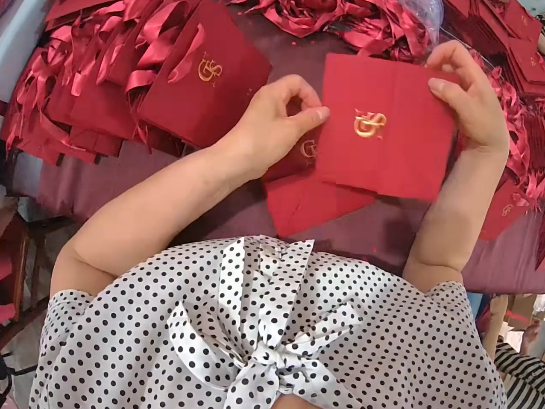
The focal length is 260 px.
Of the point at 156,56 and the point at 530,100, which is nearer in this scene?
the point at 156,56

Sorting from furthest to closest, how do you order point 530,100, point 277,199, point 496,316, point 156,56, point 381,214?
1. point 496,316
2. point 530,100
3. point 381,214
4. point 277,199
5. point 156,56

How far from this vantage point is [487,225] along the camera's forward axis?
15.73 inches

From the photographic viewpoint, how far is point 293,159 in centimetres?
29.8

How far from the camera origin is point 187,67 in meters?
0.200

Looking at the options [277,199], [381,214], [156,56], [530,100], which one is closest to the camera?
[156,56]

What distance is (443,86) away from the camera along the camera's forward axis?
18.2 cm

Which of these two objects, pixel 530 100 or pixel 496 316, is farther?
pixel 496 316

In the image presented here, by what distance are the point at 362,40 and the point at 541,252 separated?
791 mm

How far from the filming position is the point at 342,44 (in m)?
0.321

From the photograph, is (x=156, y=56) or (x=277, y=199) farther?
(x=277, y=199)

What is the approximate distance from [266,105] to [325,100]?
0.070m

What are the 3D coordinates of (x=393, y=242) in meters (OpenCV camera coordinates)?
(0.170, 0.054, 0.341)

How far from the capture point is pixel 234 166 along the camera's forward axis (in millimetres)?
216

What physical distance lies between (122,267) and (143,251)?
0.094ft

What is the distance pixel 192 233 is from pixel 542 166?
76.9 centimetres

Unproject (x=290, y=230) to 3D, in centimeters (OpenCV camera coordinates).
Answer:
(2.1, 3.1, 31.3)

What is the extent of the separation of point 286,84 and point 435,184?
18.2 cm

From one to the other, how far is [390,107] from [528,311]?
1.974 metres

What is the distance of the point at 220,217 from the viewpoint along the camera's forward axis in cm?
29.2

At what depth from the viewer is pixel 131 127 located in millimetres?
219

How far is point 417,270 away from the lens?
30.6cm

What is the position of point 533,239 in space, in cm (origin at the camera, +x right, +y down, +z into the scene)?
(73.9, 10.3, 46.1)
